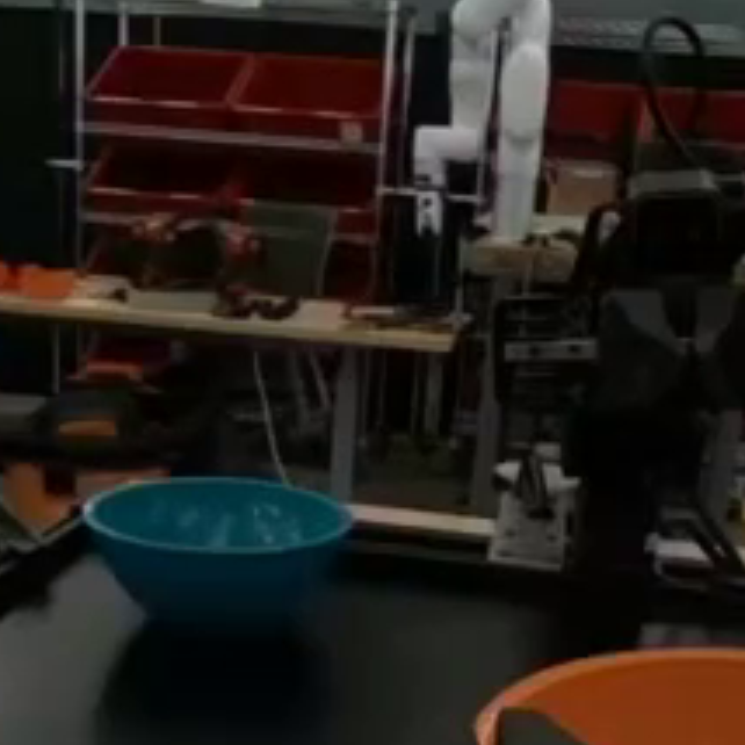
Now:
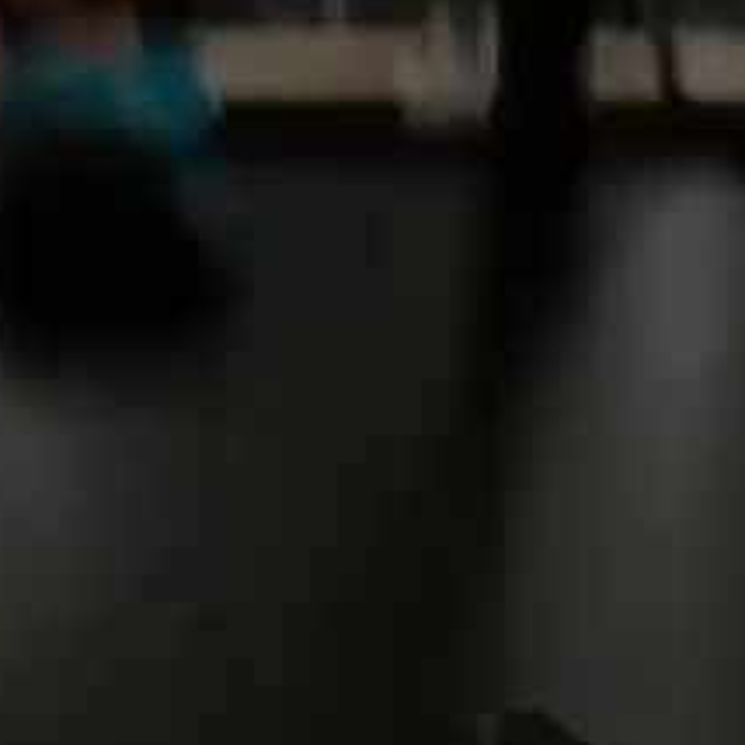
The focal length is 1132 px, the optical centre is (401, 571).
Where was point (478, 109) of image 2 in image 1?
[555, 556]
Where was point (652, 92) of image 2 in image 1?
[703, 559]
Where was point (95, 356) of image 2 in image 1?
[238, 724]
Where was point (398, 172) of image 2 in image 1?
[490, 602]
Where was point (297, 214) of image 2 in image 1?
[406, 626]
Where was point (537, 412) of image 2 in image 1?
out of view
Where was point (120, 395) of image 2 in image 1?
out of view
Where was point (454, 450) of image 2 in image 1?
out of view
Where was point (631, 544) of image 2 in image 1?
out of view
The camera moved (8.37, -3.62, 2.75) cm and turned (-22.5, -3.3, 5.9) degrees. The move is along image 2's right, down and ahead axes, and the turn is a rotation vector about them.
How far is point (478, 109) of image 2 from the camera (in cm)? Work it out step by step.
Match in image 1: (555, 556)
Lens distortion: small
Without the rotation = (555, 556) rotated by (22.5, 3.3, -5.9) degrees = (613, 61)
Parallax in x = 613 − 478 = 135 px
Pixels from centre = 613 − 401 = 212 px
Depth = (focal length × move right − pixels from centre × move ahead) / parallax = (1132 × 8.37 − 212 × 2.75) / 135 = (9474.84 − 583) / 135 = 8891.84 / 135 = 65.9 cm
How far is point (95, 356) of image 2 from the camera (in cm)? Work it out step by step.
Match in image 1: (238, 724)
Lens distortion: small
Without the rotation = (238, 724) rotated by (22.5, 3.3, -5.9) degrees = (295, 286)
Parallax in x = 295 − 95 = 200 px
Pixels from centre = 295 − 401 = -106 px
Depth = (focal length × move right − pixels from centre × move ahead) / parallax = (1132 × 8.37 − (-106) × 2.75) / 200 = (9474.84 − (-291.5)) / 200 = 9766.34 / 200 = 48.8 cm
